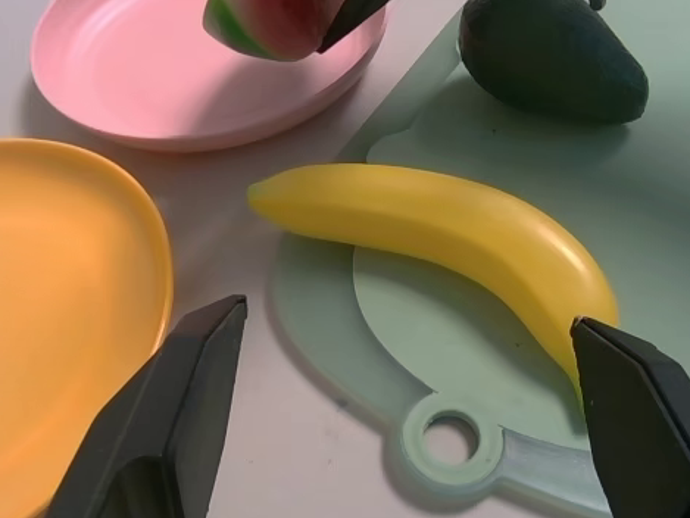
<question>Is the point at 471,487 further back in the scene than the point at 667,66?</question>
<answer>No.</answer>
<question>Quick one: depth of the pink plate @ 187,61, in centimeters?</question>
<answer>The pink plate @ 187,61 sits 33.9 centimeters from the camera.</answer>
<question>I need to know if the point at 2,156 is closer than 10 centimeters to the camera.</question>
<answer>No.</answer>
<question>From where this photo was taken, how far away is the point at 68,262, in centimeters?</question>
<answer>As far as I can tell, the point at 68,262 is 26.1 centimeters from the camera.</answer>
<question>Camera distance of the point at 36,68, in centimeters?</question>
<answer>The point at 36,68 appears at a camera distance of 31.8 centimeters.</answer>
